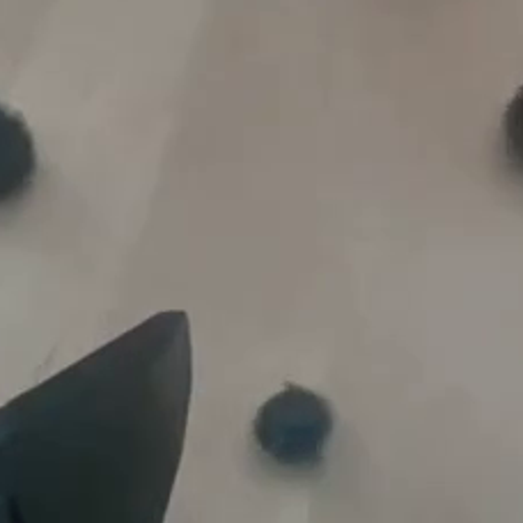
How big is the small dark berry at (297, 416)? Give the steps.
Real size ~ 1.5 cm
Opposite edges: (276, 459), (311, 390)
Size in pixels = sqrt((311 - 276)**2 + (459 - 390)**2) = 77 px
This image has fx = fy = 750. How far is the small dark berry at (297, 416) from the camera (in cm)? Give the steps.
Distance from the camera = focal length * real size / size in pixels = 750 * 1.5 / 77 = 14.6 cm
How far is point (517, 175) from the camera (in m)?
0.194
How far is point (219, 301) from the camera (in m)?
0.166
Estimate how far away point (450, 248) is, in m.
0.178
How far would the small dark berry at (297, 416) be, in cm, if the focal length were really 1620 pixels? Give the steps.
Distance from the camera = focal length * real size / size in pixels = 1620 * 1.5 / 77 = 31.6 cm
